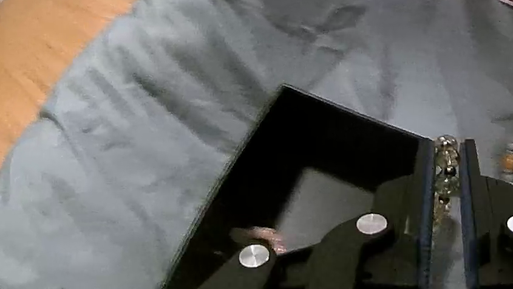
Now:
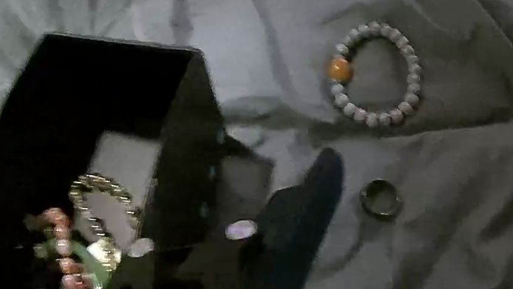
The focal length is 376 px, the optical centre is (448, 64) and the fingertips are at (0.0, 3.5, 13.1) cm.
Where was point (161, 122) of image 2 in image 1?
[379, 181]
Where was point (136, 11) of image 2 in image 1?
[346, 71]
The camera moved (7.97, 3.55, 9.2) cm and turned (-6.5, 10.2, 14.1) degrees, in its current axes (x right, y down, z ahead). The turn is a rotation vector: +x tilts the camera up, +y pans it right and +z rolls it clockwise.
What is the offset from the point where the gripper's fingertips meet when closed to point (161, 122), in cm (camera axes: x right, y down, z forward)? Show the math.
Match in image 1: (379, 181)
Lens distortion: too large to triangulate
Depth ~ 16.4 cm
Right of the camera ~ -16.2 cm
Down from the camera ~ 3.3 cm
Offset = (right, down, depth) - fingertips = (-16.2, 3.3, 16.4) - (0.0, 3.5, 13.1) = (-16.2, -0.2, 3.3) cm
Is that point where the fingertips would close? no
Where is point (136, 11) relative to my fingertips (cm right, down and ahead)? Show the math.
Match in image 1: (346, 71)
Lens distortion: too large to triangulate
Depth ~ 19.1 cm
Right of the camera ~ -21.6 cm
Down from the camera ~ -3.6 cm
Offset = (right, down, depth) - fingertips = (-21.6, -3.6, 19.1) - (0.0, 3.5, 13.1) = (-21.6, -7.1, 6.0) cm
Is that point where the fingertips would close? no
